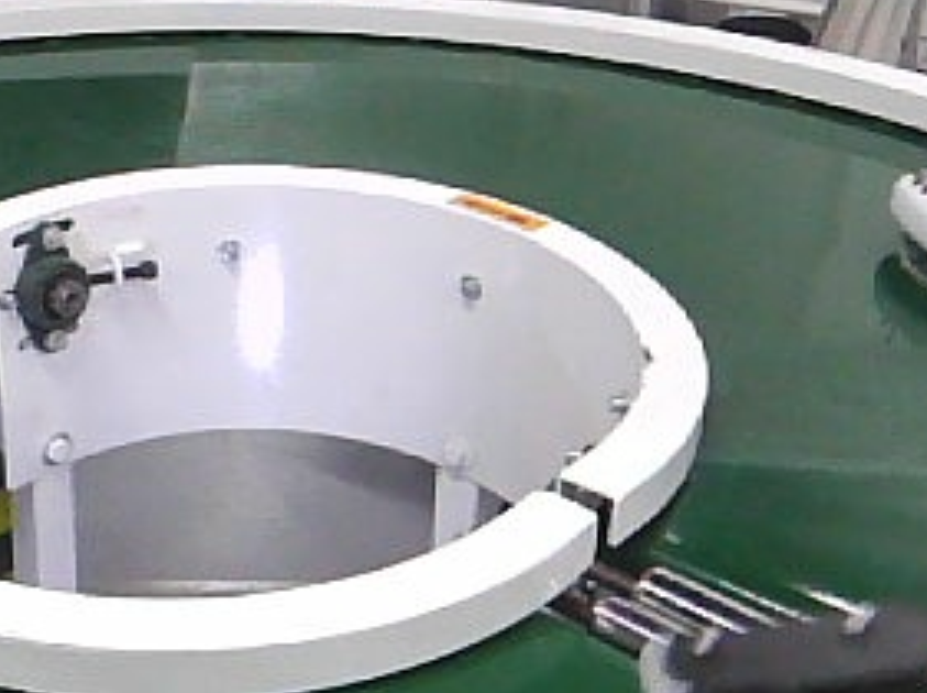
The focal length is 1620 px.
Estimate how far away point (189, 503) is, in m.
2.333
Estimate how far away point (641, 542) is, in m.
0.921
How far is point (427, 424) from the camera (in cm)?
132.7
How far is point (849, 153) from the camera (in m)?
1.545
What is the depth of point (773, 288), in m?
1.211
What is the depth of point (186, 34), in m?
1.786
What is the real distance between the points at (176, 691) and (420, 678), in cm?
12.3
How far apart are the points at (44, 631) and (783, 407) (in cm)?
54.3
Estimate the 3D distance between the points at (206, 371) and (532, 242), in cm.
30.9
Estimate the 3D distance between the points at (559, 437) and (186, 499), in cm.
117.5
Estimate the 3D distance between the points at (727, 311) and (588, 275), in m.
0.116
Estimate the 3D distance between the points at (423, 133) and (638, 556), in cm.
68.8
